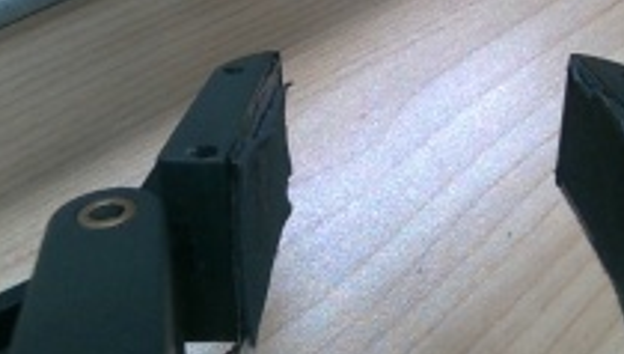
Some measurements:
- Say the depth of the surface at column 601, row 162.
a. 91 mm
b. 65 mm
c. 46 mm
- a.
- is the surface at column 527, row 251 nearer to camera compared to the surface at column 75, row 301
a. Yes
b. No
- b.
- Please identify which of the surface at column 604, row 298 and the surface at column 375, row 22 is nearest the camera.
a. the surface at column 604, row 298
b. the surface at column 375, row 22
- a.
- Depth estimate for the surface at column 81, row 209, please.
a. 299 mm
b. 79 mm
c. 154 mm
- b.
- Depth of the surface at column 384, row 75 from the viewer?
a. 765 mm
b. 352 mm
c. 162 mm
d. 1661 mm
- c.
